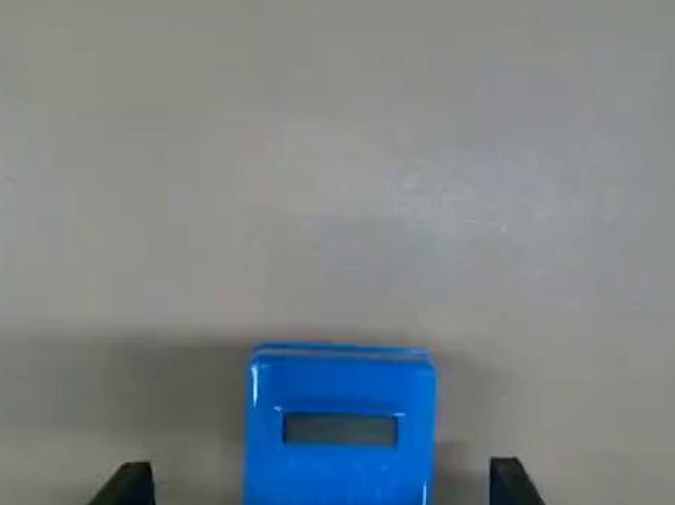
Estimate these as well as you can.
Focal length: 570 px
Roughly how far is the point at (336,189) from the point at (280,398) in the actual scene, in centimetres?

7.1 cm

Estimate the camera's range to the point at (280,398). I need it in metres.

0.152 m

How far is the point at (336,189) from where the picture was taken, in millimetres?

187 mm

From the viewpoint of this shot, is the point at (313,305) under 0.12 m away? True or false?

false

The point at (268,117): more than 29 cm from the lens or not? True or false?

false

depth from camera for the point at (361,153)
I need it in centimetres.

18.8 cm

